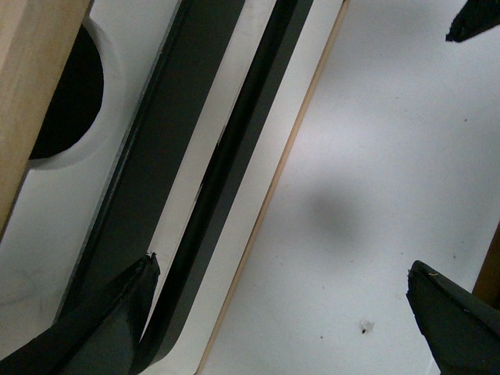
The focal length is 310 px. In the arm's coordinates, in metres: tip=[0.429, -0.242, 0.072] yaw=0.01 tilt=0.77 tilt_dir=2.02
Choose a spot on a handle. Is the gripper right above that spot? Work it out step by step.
Handle: pixel (234, 164)
Where the gripper would land: (334, 250)
Offset right in the image ≈ -0.015 m
Offset up in the image ≈ 0.031 m
Image right, in the arm's axes = (cos(yaw), sin(yaw)) = (cos(0.01), sin(0.01)) = (1.000, 0.010)
Image up, in the arm's axes = (-sin(yaw), cos(yaw)) = (-0.010, 1.000)
Move = offset right × image right + offset up × image up = -0.015 × (1.000, 0.010) + 0.031 × (-0.010, 1.000) = (-0.015, 0.031) m
New position = tip + move = (0.429, -0.242) + (-0.015, 0.031) = (0.414, -0.211) m
Length of the move = √((-0.015)² + 0.031²) = 0.034 m
Lined up (within 0.02 m)? 0.034 ≥ 0.02, so no
